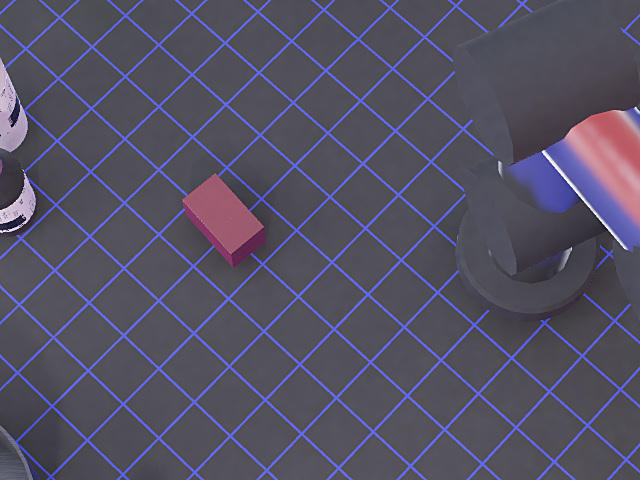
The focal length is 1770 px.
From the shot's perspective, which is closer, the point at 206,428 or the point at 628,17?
the point at 206,428

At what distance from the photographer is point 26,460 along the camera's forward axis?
146.9cm

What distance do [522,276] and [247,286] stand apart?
253mm

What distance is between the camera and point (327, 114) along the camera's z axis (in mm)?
1679

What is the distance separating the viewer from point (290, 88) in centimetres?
168.7

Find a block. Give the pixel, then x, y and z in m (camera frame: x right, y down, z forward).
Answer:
[224,220], at (-0.087, -0.018, 1.602)

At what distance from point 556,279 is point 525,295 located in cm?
3.2

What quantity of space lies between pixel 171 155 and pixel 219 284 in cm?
13.6

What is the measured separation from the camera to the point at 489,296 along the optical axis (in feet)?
5.206

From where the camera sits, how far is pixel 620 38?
4.227ft

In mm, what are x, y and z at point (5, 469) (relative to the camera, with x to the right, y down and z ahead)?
(-280, 204, 1572)

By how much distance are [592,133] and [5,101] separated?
55.7cm

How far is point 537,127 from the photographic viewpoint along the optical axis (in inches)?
50.80

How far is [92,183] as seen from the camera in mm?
1659

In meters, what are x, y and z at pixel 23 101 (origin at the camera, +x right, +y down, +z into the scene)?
(-0.283, -0.132, 1.685)

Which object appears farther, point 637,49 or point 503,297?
point 637,49

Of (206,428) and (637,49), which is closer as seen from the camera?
(206,428)

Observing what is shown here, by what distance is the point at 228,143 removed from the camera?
65.76 inches
